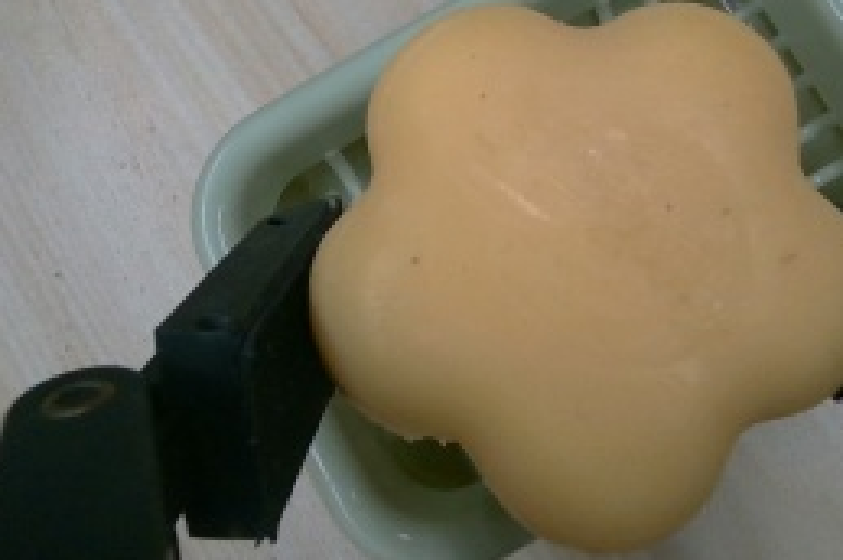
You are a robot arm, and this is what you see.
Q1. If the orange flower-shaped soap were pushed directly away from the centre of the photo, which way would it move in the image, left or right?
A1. right

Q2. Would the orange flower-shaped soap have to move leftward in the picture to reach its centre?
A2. yes

